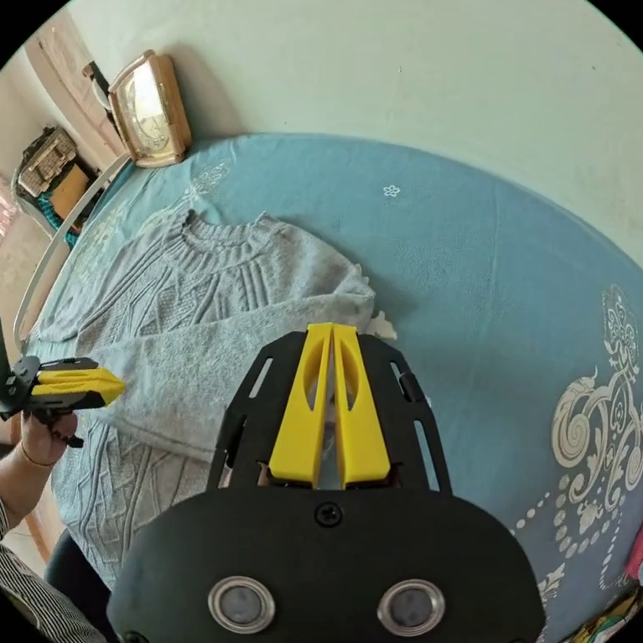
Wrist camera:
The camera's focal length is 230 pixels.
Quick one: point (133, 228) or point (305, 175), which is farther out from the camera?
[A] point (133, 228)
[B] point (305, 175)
[A] point (133, 228)

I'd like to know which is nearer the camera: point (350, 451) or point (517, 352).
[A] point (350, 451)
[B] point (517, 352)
[A] point (350, 451)

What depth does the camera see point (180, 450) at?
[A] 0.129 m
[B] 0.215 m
[B] 0.215 m

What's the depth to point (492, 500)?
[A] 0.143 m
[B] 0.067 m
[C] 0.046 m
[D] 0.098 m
[A] 0.143 m

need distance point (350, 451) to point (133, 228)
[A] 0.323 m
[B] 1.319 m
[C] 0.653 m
[C] 0.653 m

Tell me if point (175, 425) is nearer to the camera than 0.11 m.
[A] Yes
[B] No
[B] No

